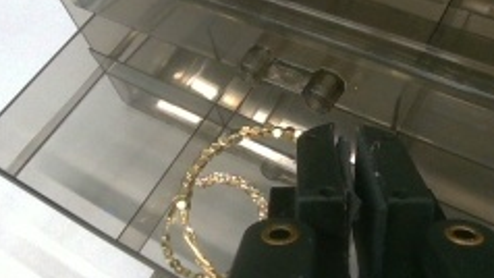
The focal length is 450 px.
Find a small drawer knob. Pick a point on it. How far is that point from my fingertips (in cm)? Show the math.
Where the fingertips would meet: pixel (335, 167), depth: about 11.2 cm
Small drawer knob: pixel (324, 86), depth: about 14.2 cm
Forward = object depth - fingertip depth = 14.2 - 11.2 = 3.0 cm
Right of the fingertips: about -0.1 cm
Down from the fingertips: about -2.4 cm
Straight-line distance = sqrt(forward^2 + right^2 + down^2) = sqrt(3.0^2 + (-0.1)^2 + (-2.4)^2) = 3.8 cm
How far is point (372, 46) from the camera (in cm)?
13.0
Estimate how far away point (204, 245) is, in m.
0.21
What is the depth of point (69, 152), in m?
0.24
